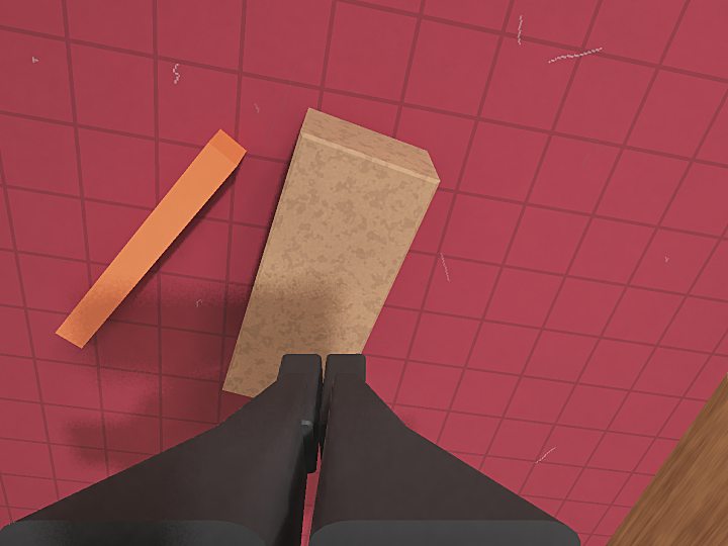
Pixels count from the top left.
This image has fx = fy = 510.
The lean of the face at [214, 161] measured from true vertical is 90°.
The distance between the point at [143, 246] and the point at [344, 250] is 5.7 centimeters.
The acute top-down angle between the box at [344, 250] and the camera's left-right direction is 70°.
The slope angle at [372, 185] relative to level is 0°.
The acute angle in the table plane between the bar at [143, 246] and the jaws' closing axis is 46°.
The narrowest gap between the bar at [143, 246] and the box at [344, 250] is 1.3 centimeters.
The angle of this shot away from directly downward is 30°.
